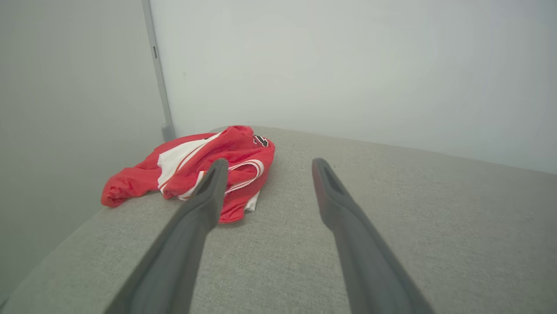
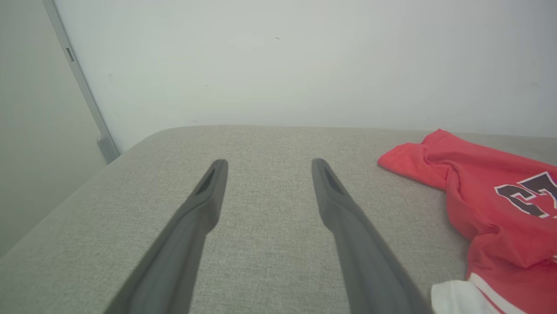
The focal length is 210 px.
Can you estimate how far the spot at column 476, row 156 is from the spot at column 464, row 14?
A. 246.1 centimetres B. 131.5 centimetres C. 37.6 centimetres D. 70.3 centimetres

C. 37.6 centimetres

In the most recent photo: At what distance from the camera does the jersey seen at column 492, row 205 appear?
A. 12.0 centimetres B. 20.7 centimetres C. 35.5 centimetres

B. 20.7 centimetres

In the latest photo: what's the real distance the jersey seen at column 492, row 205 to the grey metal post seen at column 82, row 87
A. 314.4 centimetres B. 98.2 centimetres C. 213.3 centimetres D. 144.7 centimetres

B. 98.2 centimetres

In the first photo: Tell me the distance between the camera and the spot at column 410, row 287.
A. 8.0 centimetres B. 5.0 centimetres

B. 5.0 centimetres

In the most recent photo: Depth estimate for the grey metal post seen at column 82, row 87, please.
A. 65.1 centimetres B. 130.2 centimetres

A. 65.1 centimetres

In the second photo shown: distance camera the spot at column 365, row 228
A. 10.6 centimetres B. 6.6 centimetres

B. 6.6 centimetres

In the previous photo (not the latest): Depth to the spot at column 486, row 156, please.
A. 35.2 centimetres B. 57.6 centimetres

B. 57.6 centimetres

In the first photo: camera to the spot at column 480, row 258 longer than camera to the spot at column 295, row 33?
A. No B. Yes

A. No

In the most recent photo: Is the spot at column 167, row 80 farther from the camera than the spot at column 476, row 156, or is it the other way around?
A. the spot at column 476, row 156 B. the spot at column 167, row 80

B. the spot at column 167, row 80

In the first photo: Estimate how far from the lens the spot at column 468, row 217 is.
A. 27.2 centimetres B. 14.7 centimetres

A. 27.2 centimetres

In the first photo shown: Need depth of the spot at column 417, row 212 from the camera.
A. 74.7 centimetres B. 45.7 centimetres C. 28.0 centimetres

C. 28.0 centimetres

